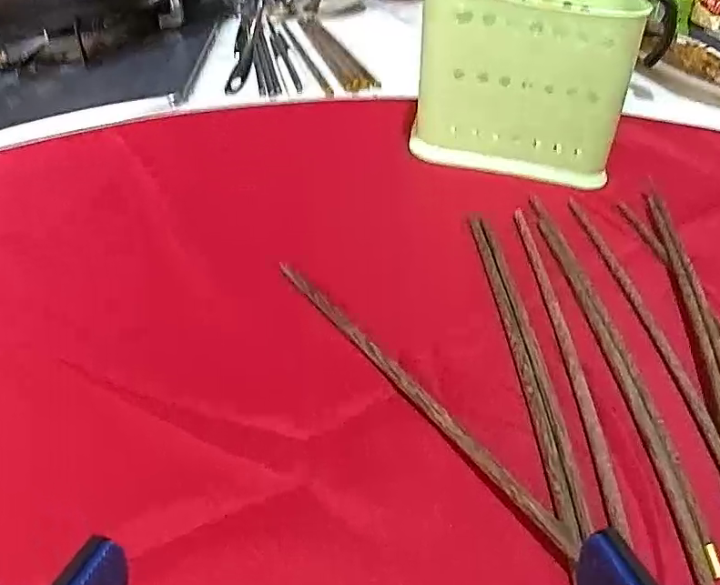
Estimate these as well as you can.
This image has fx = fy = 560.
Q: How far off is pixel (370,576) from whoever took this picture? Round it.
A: about 18 cm
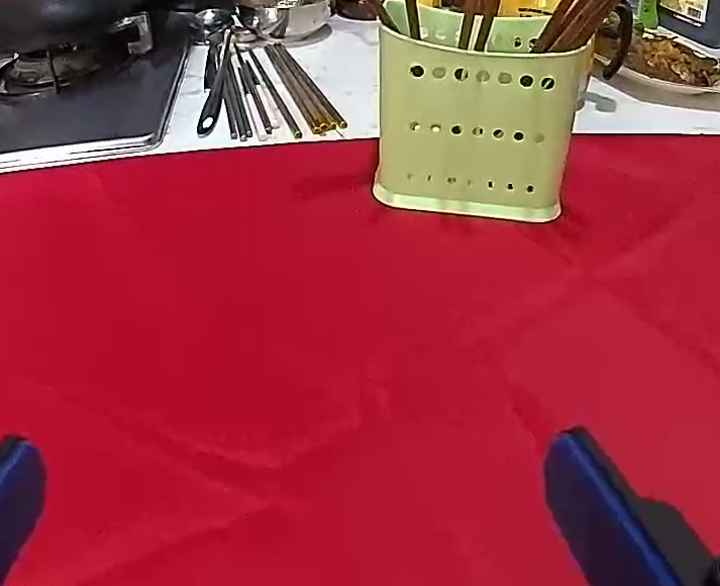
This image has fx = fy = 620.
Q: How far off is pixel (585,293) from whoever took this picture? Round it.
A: about 39 cm
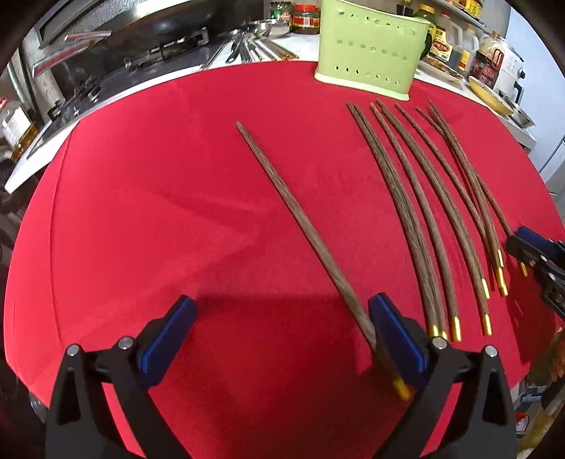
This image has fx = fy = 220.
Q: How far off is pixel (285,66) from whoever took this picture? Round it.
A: about 27 cm
